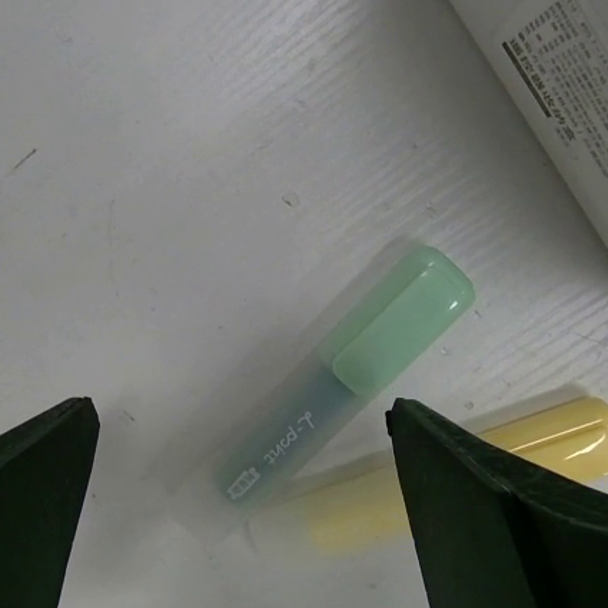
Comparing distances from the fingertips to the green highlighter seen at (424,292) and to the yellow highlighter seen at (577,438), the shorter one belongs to the green highlighter.
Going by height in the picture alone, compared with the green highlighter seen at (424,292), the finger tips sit lower.
